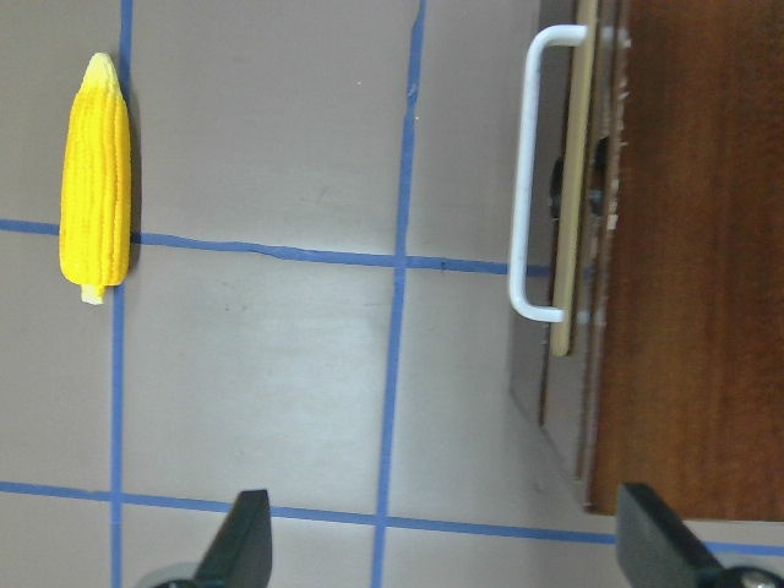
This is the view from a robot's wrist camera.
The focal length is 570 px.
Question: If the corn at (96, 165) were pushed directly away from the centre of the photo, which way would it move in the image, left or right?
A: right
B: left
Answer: B

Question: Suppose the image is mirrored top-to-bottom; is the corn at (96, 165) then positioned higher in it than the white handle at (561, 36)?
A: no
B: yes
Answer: B

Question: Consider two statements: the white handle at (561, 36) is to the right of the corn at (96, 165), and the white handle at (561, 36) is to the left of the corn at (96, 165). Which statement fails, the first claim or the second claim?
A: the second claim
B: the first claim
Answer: A

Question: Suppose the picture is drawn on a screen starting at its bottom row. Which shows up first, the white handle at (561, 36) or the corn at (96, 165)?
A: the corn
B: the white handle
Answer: A

